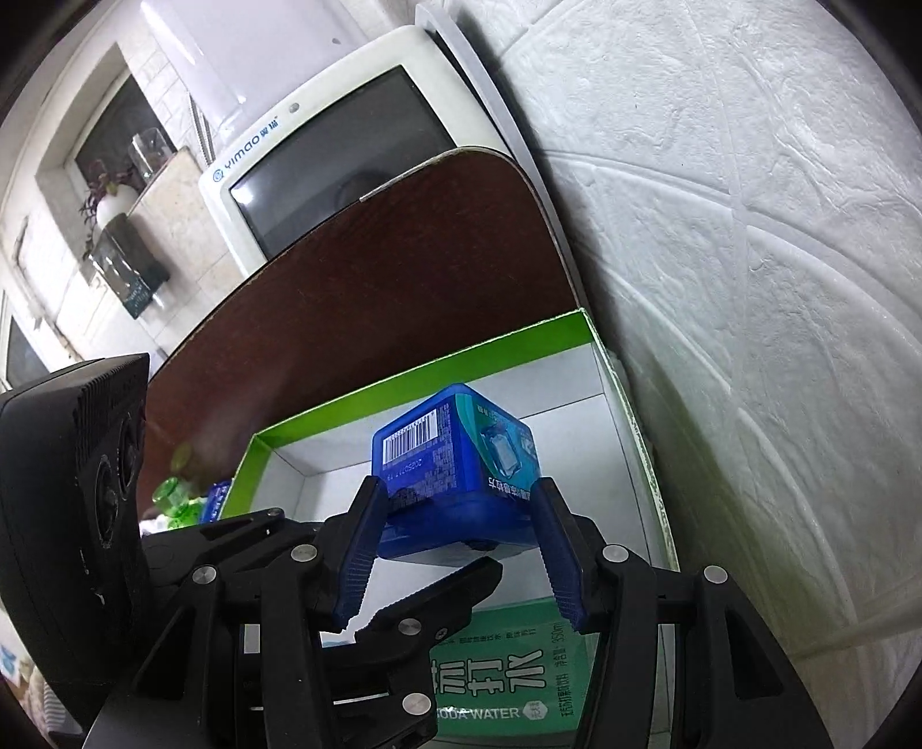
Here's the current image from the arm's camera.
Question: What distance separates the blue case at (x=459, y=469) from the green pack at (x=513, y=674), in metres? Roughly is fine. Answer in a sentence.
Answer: As the crow flies, the blue case at (x=459, y=469) to the green pack at (x=513, y=674) is 0.12 metres.

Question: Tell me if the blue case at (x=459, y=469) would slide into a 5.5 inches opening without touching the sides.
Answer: Yep

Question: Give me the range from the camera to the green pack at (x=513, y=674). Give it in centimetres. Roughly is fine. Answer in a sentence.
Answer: The green pack at (x=513, y=674) has a depth from the camera of 13 centimetres.

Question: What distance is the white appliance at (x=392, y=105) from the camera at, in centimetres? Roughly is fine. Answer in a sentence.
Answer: From the lens, the white appliance at (x=392, y=105) is about 18 centimetres away.

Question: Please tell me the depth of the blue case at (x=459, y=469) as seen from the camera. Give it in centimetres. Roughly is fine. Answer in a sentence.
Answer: Seen from the camera, the blue case at (x=459, y=469) lies at a depth of 11 centimetres.

